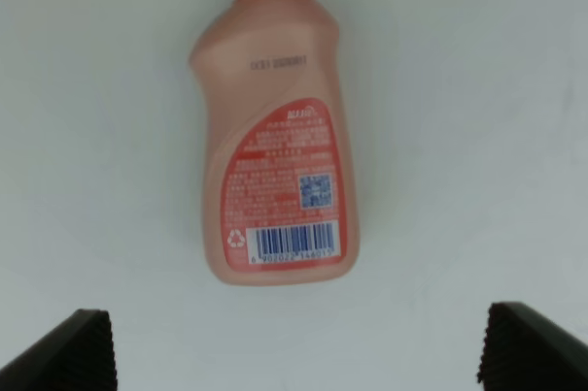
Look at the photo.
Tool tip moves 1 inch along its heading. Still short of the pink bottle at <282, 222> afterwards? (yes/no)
Yes.
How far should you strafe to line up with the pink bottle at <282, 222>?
Left 0.1 inches.
